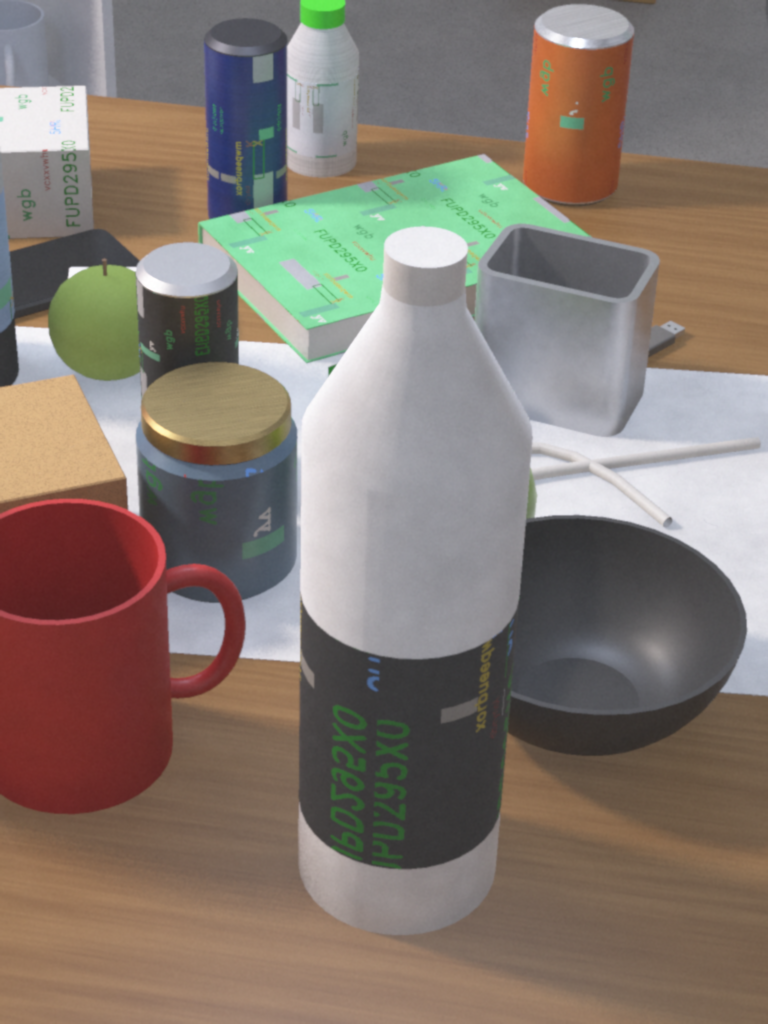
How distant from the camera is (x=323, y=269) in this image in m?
1.311

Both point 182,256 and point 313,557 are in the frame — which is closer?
point 313,557

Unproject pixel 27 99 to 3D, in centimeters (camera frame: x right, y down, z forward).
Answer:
(-23.9, -27.6, 140.6)

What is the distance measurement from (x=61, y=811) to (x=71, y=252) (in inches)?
19.83

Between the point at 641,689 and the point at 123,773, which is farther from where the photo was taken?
the point at 641,689

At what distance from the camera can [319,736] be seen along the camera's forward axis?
857mm

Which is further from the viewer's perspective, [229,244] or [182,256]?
[229,244]

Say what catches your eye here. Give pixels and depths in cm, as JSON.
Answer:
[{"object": "bowl", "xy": [617, 635], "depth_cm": 105.1}, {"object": "mug", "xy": [97, 667], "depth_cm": 90.8}]

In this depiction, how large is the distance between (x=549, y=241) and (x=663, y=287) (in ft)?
0.507

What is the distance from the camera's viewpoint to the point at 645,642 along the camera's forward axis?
104.4 centimetres

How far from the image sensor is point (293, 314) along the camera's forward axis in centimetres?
126.6

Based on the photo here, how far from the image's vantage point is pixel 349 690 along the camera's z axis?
0.828m

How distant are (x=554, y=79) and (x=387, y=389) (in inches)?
26.84

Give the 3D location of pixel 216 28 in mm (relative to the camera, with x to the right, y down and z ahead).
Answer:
(-107, -308, 1337)

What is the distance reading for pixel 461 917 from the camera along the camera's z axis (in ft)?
2.983

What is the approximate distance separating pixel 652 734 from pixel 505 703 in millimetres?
119

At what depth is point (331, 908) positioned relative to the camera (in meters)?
0.907

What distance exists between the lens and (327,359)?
1.272 metres
